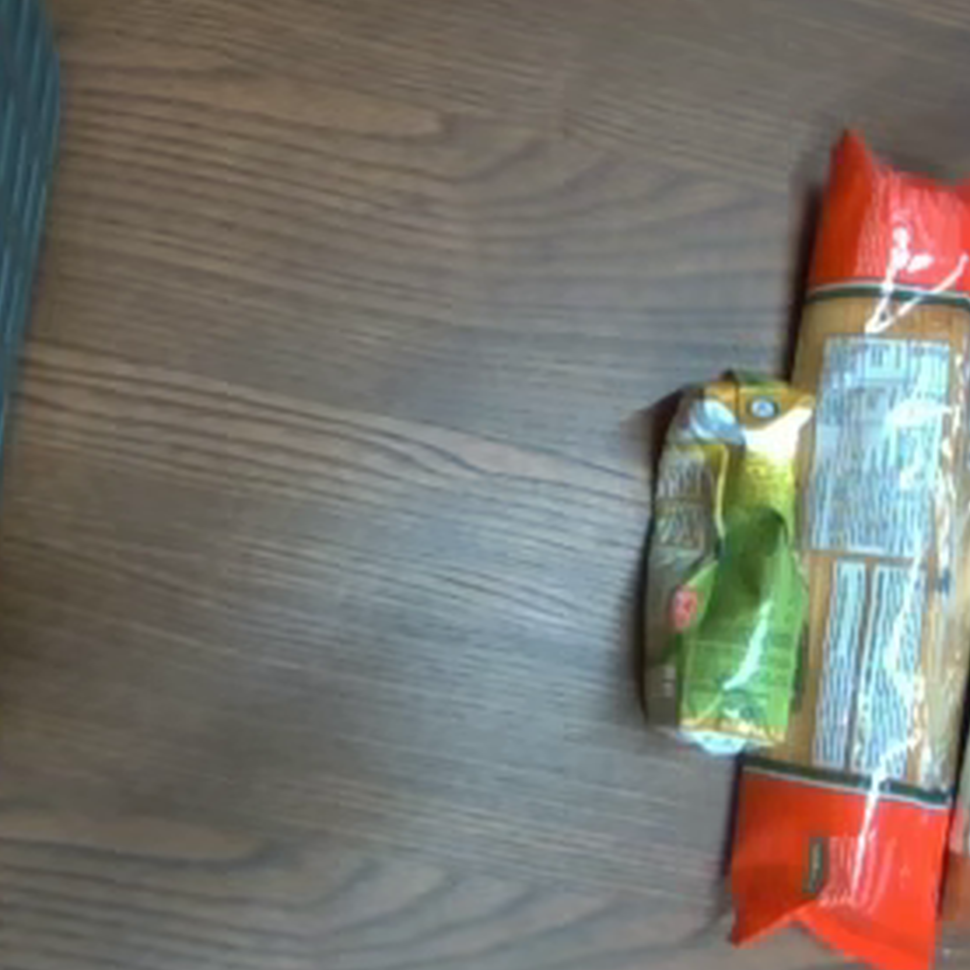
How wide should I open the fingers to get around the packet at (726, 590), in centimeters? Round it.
5 cm

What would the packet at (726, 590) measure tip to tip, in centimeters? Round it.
13 cm

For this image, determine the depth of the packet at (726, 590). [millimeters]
389 mm

